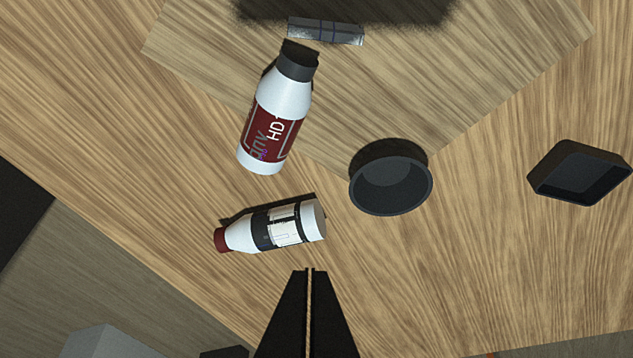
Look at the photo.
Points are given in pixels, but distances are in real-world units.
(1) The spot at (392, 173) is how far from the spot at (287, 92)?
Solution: 0.15 metres.
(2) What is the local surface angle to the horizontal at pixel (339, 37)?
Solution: 0°.
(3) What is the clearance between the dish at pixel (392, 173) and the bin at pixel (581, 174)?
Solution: 0.11 metres.
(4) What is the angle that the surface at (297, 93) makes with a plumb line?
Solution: 58°.
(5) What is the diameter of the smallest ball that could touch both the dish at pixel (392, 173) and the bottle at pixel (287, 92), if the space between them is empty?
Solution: 0.06 metres.
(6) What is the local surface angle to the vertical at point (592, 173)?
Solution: 90°.
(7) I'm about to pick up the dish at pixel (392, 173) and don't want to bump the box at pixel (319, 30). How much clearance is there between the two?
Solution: 0.10 metres.
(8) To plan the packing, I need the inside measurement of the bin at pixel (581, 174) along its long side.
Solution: 0.07 metres.
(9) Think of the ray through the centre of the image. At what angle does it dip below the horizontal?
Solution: 47°.
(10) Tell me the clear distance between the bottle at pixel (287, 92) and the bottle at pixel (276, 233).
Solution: 0.06 metres.
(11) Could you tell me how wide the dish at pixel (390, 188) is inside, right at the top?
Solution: 0.07 metres.
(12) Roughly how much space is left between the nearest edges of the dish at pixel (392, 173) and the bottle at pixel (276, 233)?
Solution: 0.04 metres.
